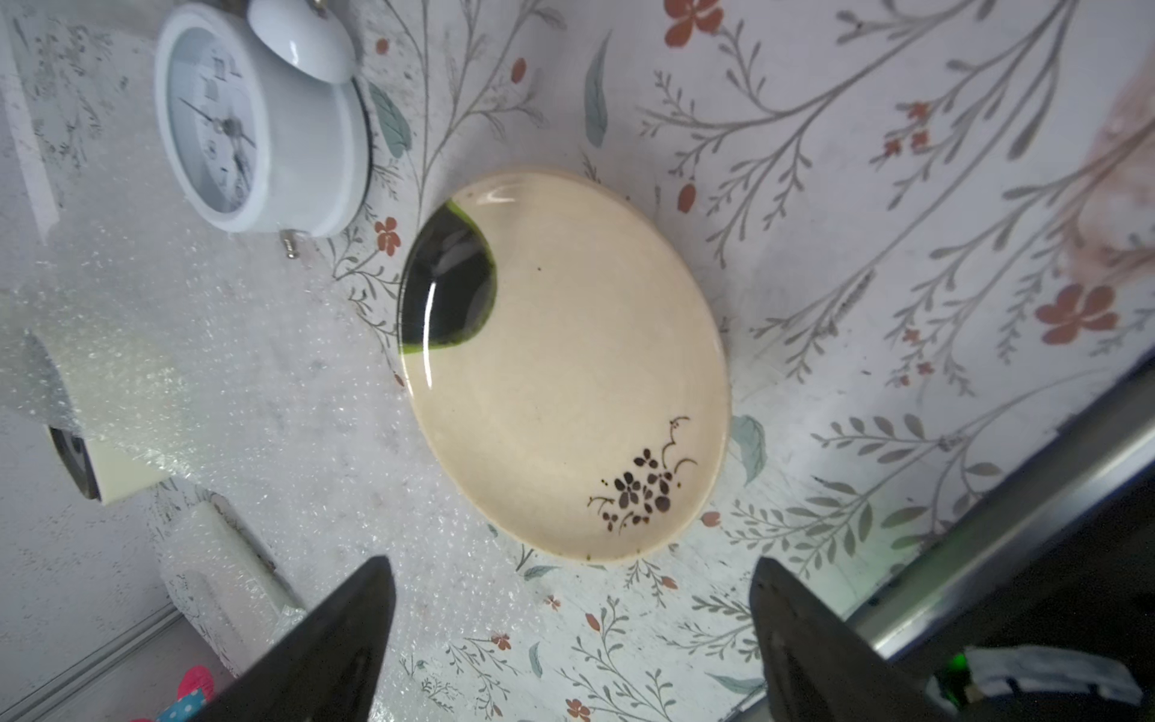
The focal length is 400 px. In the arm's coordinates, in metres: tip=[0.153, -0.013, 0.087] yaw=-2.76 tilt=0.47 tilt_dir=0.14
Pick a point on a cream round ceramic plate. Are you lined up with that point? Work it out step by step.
Cream round ceramic plate: pixel (563, 359)
Spot straight below the gripper: (658, 432)
Gap right in the image: about -0.044 m
Gap up in the image: about 0.019 m
Image right, in the arm's axes = (cos(yaw), sin(yaw)) = (cos(-2.76), sin(-2.76)) = (-0.928, -0.372)
Image up, in the arm's axes = (-sin(yaw), cos(yaw)) = (0.372, -0.928)
Move = gap right * image right + gap up * image up = -0.044 * (-0.928, -0.372) + 0.019 * (0.372, -0.928) = (0.048, -0.001) m
New position = tip + move = (0.153, -0.013) + (0.048, -0.001) = (0.201, -0.014) m
Length of the move = sqrt(0.048^2 + (-0.001)^2) = 0.048 m
Lined up (within 0.02 m)? 0.048 >= 0.02, so no
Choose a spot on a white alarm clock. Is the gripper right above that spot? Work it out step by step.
White alarm clock: pixel (258, 103)
Spot straight below the gripper: (658, 432)
Gap right in the image: about -0.155 m
Gap up in the image: about 0.111 m
Image right, in the arm's axes = (cos(yaw), sin(yaw)) = (cos(-2.76), sin(-2.76)) = (-0.928, -0.372)
Image up, in the arm's axes = (-sin(yaw), cos(yaw)) = (0.372, -0.928)
Move = gap right * image right + gap up * image up = -0.155 * (-0.928, -0.372) + 0.111 * (0.372, -0.928) = (0.185, -0.045) m
New position = tip + move = (0.153, -0.013) + (0.185, -0.045) = (0.338, -0.058) m
Length of the move = sqrt(0.185^2 + (-0.045)^2) = 0.190 m
Lined up (within 0.02 m)? 0.190 >= 0.02, so no
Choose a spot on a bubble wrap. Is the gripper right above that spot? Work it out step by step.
Bubble wrap: pixel (206, 342)
Spot straight below the gripper: (658, 432)
Gap right in the image: about -0.383 m
Gap up in the image: about -0.028 m, ignoring height (the point only appears above the landing spot because of the viewpoint)
Image right, in the arm's axes = (cos(yaw), sin(yaw)) = (cos(-2.76), sin(-2.76)) = (-0.928, -0.372)
Image up, in the arm's axes = (-sin(yaw), cos(yaw)) = (0.372, -0.928)
Move = gap right * image right + gap up * image up = -0.383 * (-0.928, -0.372) + (-0.028) * (0.372, -0.928) = (0.345, 0.168) m
New position = tip + move = (0.153, -0.013) + (0.345, 0.168) = (0.498, 0.155) m
Length of the move = sqrt(0.345^2 + 0.168^2) = 0.384 m
Lined up (within 0.02 m)? 0.384 >= 0.02, so no
